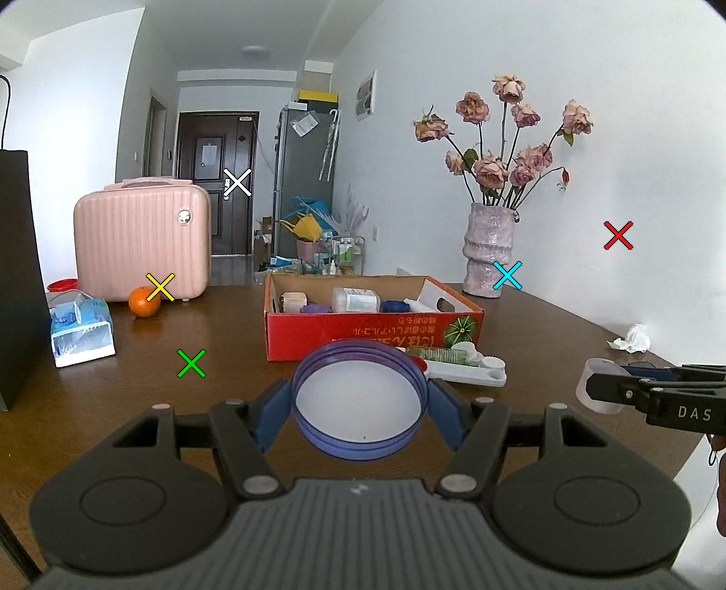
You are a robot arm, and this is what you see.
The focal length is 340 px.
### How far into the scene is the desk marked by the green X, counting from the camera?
16.5 inches from the camera.

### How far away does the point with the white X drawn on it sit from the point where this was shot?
Somewhere near 173.4 inches.

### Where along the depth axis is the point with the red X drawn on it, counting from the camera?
Depth: 25.2 inches.

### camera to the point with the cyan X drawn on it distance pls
Roughly 41.6 inches.

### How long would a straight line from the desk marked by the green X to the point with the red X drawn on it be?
About 36.3 inches, straight-line.

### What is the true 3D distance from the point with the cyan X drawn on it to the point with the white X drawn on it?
That's roughly 171.4 inches.

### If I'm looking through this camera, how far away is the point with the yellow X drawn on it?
Estimated at 23.7 inches.

